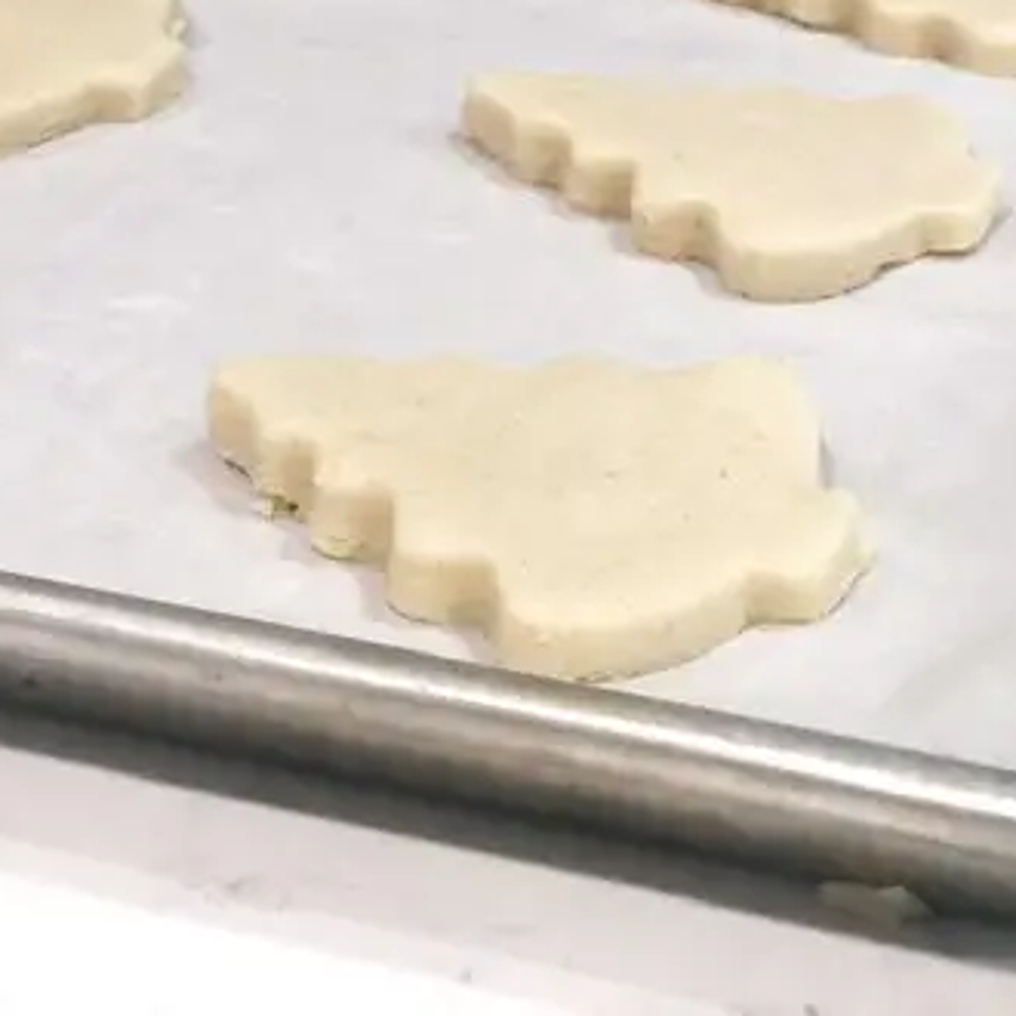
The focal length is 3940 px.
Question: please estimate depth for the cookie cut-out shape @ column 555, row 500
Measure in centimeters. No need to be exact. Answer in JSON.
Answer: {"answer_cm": 47}

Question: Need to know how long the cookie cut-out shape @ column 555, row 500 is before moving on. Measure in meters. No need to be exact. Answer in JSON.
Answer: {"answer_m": 0.08}

